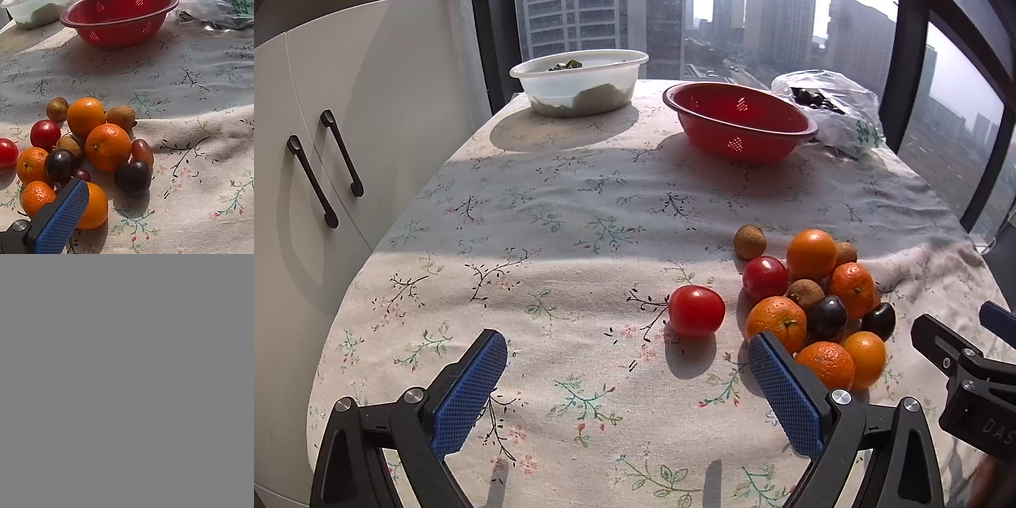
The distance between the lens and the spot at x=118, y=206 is 16.9 centimetres.
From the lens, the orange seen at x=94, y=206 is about 14.4 centimetres away.
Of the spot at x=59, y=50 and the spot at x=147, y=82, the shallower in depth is the spot at x=147, y=82.
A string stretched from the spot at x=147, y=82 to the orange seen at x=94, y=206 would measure 16.4 centimetres.
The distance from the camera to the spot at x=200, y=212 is 15.2 centimetres.
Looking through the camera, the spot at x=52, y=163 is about 16.4 centimetres away.
